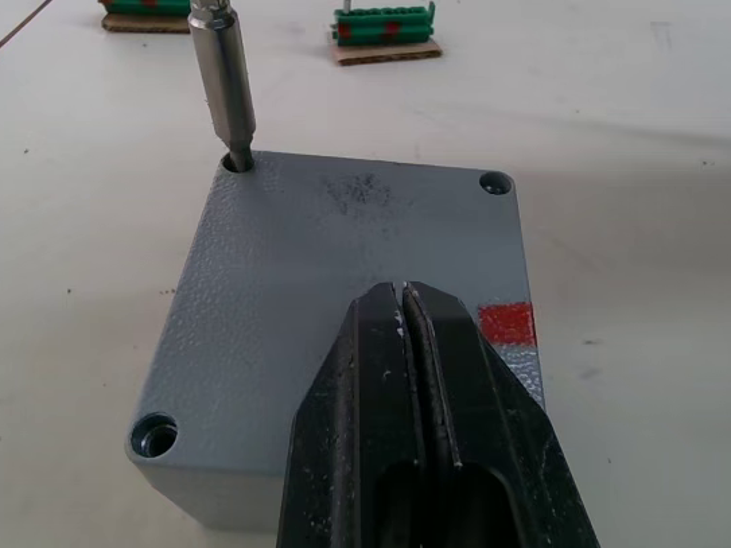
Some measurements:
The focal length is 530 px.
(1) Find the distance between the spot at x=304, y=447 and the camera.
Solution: 6.4 centimetres
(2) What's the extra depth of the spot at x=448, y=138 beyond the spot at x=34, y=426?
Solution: 7.6 centimetres
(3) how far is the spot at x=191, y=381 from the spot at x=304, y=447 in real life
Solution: 4.0 centimetres
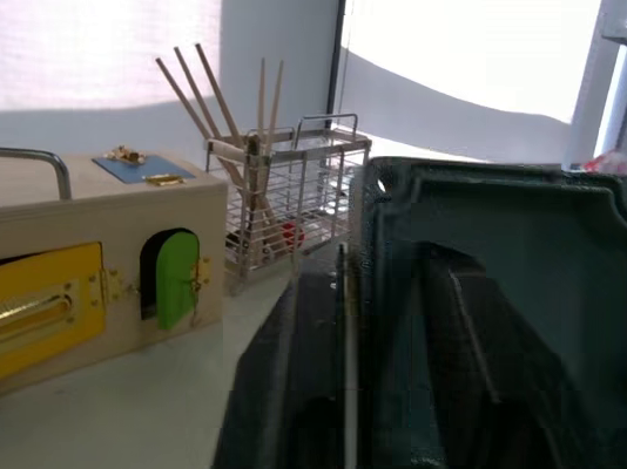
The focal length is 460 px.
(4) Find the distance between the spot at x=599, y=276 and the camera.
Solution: 11.1 centimetres
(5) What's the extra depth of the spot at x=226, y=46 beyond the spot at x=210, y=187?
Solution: 47.0 centimetres
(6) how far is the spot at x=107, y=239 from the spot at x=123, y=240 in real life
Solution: 1.2 centimetres
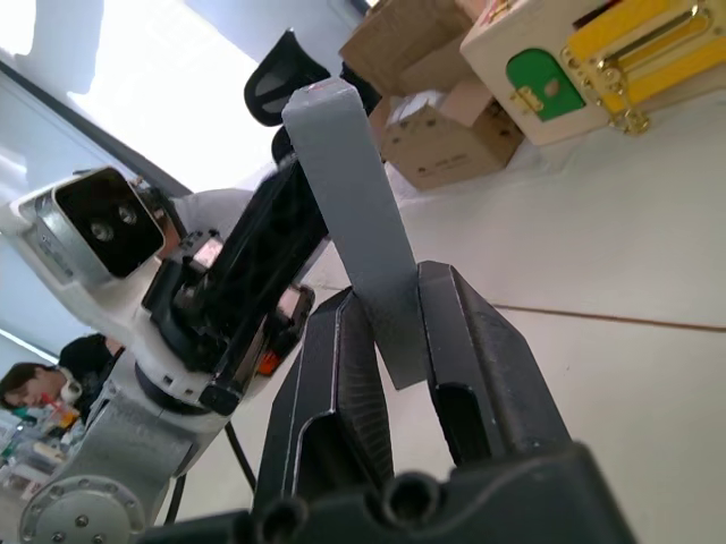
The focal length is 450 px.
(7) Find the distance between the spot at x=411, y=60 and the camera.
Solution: 58.3 centimetres
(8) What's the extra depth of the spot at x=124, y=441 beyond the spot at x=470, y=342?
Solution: 13.5 centimetres
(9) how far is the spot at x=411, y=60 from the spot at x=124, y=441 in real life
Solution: 54.8 centimetres
